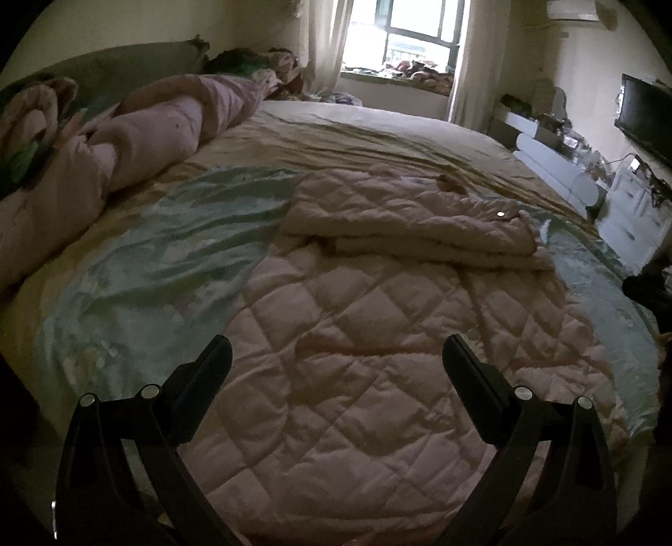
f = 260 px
Depth check: which is nearer the camera, the spot at pixel (431,293) or the spot at pixel (174,389)? Return JSON.
Answer:
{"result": "spot at pixel (174,389)"}
Compare the depth of the spot at pixel (435,74) and the spot at pixel (323,469); which is closer to the camera? Return JSON.
Answer:
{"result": "spot at pixel (323,469)"}
Can you measure the spot at pixel (431,293) to the spot at pixel (435,74) in mm? Return JSON.
Answer:
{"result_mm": 2899}
What's the camera's distance to the spot at pixel (377,313) in mm? Return JSON.
Answer:
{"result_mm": 272}
Which of the spot at pixel (271,188) and the spot at pixel (234,349) is the camera farther from? Return JSON.
Answer:
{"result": "spot at pixel (271,188)"}
how far is the spot at pixel (174,389) from the spot at pixel (323,469) in real life
Answer in mm. Return JSON.
Answer:
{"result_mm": 146}
